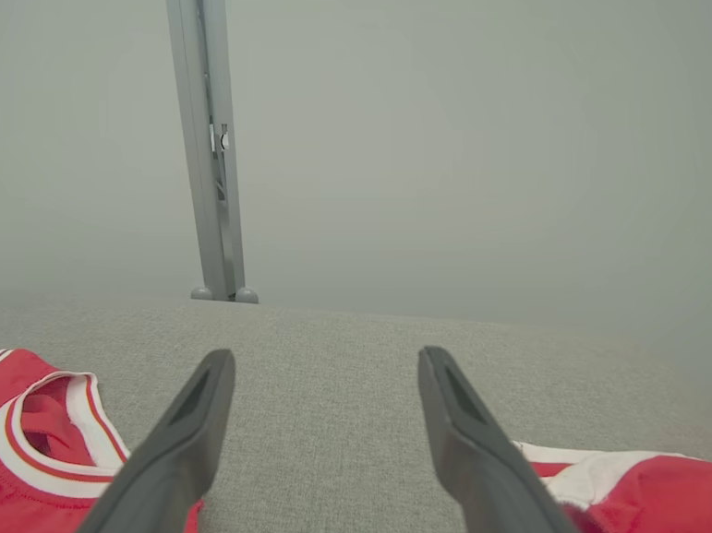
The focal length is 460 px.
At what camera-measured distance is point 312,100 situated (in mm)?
651

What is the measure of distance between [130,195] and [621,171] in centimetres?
71.8

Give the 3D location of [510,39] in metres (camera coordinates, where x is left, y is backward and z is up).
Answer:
(-0.187, -0.610, 0.278)

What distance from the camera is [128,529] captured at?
0.055m

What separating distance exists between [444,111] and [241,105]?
28.0 centimetres

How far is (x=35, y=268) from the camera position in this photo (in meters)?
0.778

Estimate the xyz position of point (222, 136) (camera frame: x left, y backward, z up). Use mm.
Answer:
(199, -679, 189)

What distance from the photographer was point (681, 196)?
26.16 inches

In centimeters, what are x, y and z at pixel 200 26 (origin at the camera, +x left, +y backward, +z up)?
(20.9, -62.8, 31.9)

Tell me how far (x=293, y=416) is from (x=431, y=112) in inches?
19.12

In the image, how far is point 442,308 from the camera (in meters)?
0.760

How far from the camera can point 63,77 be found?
0.650 metres

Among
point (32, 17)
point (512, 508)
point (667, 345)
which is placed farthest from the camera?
point (667, 345)

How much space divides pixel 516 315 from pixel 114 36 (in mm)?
717

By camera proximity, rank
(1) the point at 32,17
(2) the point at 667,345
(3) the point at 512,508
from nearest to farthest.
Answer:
(3) the point at 512,508 → (1) the point at 32,17 → (2) the point at 667,345

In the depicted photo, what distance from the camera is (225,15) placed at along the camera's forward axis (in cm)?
61.8

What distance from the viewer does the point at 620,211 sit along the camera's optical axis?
2.232ft

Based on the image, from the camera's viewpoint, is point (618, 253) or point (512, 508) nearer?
point (512, 508)

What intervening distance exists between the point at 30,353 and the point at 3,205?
0.568 metres

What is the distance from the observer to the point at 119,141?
681mm

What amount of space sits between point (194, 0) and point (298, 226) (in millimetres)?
326

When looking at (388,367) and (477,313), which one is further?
(477,313)
